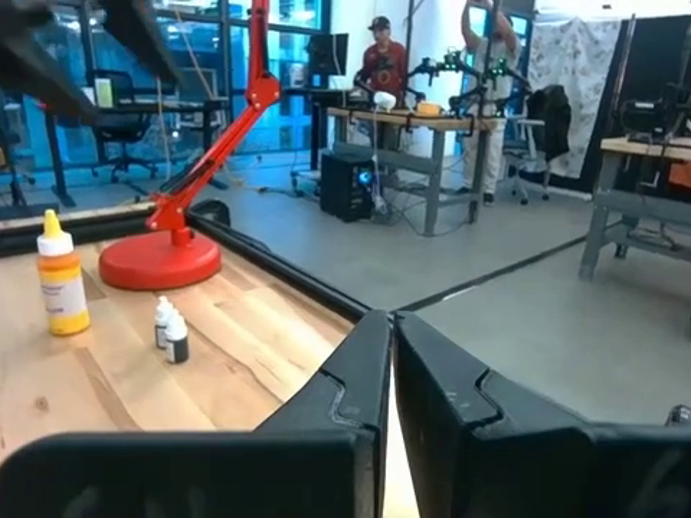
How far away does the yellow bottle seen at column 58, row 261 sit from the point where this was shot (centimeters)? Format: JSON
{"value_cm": 43}
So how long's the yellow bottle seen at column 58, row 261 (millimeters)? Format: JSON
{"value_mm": 119}
